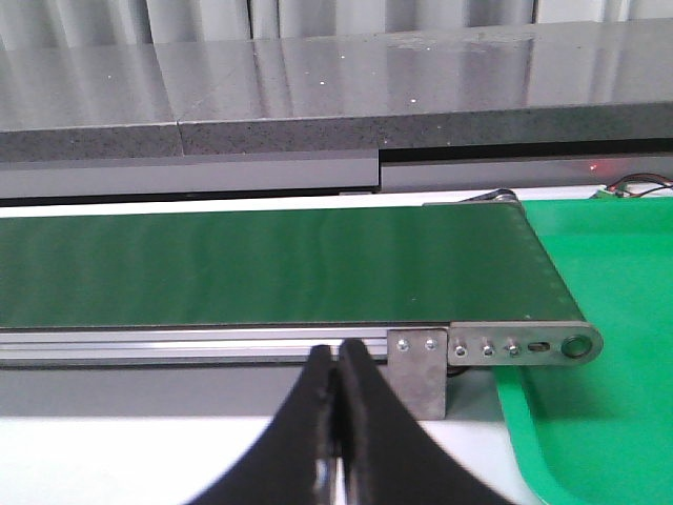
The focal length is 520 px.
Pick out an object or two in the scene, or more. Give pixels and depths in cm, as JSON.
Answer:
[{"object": "green belt", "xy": [263, 263], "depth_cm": 35.5}]

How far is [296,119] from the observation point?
22.14 inches

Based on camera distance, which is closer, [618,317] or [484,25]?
[618,317]

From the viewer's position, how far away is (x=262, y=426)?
0.323 m

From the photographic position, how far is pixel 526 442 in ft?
0.879

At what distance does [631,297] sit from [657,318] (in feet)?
0.093

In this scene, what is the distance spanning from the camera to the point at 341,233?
1.270 ft

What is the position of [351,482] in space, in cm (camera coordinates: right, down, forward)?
(0.3, 3.8, 8.3)

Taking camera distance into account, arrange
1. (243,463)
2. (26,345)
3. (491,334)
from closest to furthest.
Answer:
(243,463) → (491,334) → (26,345)

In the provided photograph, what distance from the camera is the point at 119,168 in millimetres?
606

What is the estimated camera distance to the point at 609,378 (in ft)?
1.097

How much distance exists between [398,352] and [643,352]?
182mm

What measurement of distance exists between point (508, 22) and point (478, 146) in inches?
23.84

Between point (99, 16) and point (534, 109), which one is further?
point (99, 16)

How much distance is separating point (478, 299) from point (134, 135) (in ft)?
1.434

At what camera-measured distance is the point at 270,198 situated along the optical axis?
626 millimetres

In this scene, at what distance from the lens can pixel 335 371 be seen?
97 mm

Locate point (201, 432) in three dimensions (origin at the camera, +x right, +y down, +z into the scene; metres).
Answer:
(-0.081, 0.118, 0.321)
